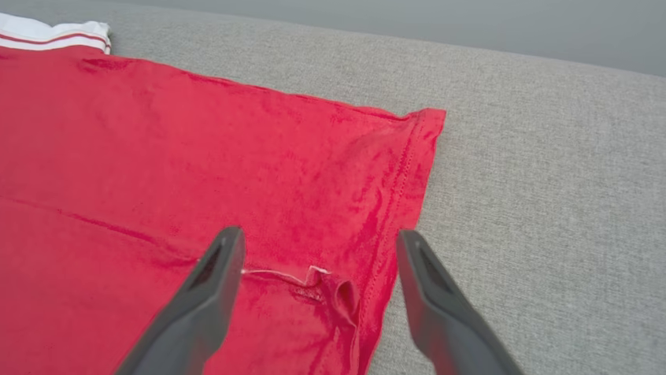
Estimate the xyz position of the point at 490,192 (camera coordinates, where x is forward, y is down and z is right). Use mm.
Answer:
(232, 3, 91)

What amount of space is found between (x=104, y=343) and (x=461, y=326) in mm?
176

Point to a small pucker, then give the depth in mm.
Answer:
[329,288], 183 mm

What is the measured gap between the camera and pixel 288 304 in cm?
18.8

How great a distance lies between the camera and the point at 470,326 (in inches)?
3.01

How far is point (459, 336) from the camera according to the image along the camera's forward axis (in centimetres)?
7.5

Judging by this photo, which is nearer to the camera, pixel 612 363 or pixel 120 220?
pixel 612 363

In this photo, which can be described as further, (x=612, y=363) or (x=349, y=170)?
(x=349, y=170)

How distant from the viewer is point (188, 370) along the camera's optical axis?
2.67 inches

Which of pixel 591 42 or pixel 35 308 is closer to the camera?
pixel 35 308

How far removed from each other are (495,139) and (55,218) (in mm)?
279

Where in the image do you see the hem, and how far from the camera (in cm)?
(412, 180), 22.6 cm

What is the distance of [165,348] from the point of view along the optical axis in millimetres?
66

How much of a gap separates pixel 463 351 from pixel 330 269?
5.09 inches

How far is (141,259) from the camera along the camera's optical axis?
0.661 ft

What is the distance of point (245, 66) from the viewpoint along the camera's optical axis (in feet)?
1.023

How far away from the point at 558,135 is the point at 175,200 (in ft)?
0.810

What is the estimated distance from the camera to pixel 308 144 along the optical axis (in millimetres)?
250

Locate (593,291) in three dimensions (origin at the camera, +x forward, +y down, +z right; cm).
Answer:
(19.6, 5.2, 12.8)
